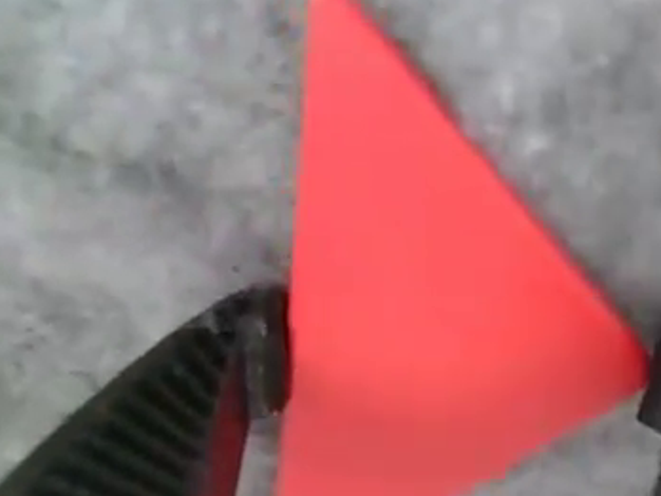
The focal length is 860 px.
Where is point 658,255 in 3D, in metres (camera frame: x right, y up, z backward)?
(0.049, -0.001, -0.129)

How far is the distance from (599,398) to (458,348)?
25 mm

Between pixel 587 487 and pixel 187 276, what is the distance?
8.0cm

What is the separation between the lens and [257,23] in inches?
4.24

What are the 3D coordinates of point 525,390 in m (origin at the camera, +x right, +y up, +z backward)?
(0.030, -0.022, -0.137)

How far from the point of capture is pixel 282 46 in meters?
0.109

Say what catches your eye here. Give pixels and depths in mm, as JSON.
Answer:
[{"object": "red triangle", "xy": [399, 287], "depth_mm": 126}]

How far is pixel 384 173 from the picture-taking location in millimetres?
116

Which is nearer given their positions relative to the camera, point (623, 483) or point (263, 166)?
point (263, 166)

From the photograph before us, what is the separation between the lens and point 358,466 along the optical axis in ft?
0.476

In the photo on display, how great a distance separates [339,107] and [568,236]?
4.0 centimetres

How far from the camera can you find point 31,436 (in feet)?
0.476

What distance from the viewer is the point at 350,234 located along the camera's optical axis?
4.77 inches

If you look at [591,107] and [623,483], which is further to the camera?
[623,483]

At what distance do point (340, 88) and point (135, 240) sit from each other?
0.038 m

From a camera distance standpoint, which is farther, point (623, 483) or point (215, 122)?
point (623, 483)

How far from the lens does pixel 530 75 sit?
0.369 ft

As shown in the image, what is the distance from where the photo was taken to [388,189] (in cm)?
11.8
